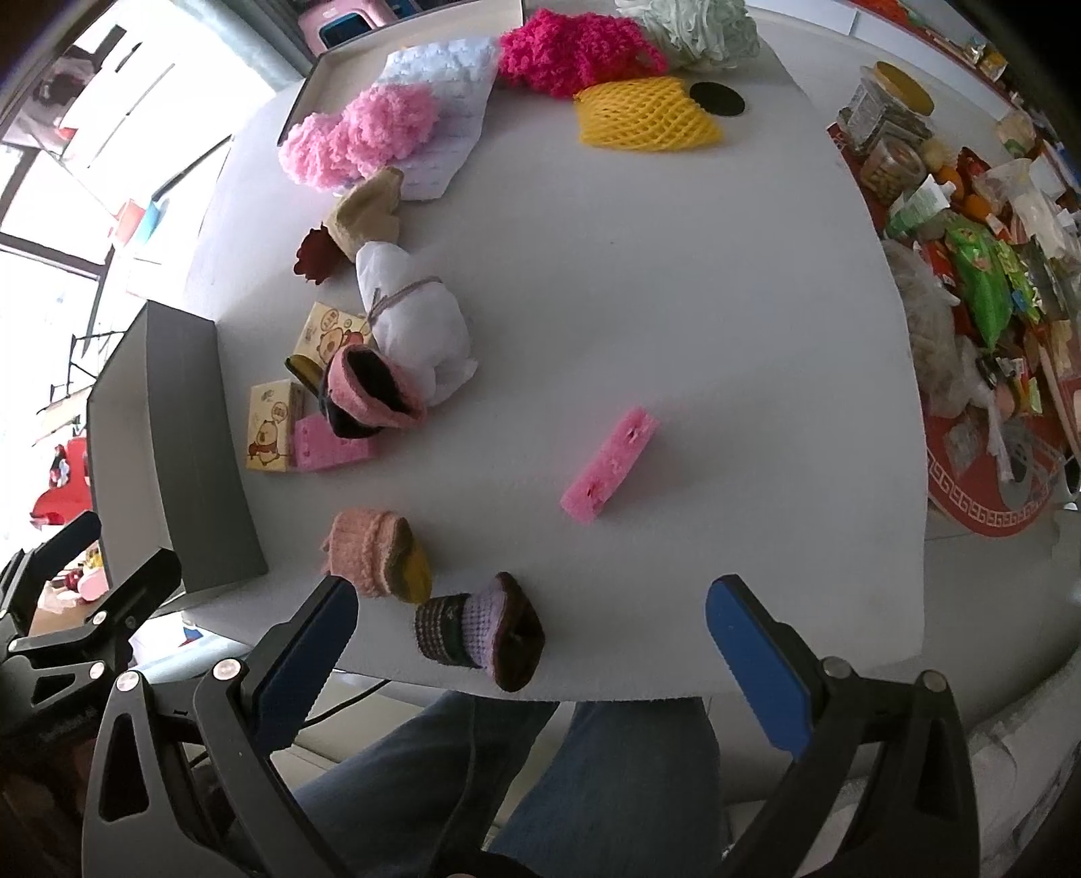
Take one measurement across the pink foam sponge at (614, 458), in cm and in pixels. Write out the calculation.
Actual size ≈ 7.6 cm
Endpoints: (571, 516), (649, 414)
Size in pixels = √((649 - 571)² + (516 - 414)²) = 128 px
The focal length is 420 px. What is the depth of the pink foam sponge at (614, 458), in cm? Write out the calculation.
Distance = focal length × actual size / size in pixels = 420 × 7.6 / 128 = 24.9 cm
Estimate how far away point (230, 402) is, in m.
0.325
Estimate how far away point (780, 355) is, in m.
0.234
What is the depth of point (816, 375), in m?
0.229
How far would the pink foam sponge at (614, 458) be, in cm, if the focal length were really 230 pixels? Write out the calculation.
Distance = focal length × actual size / size in pixels = 230 × 7.6 / 128 = 13.7 cm
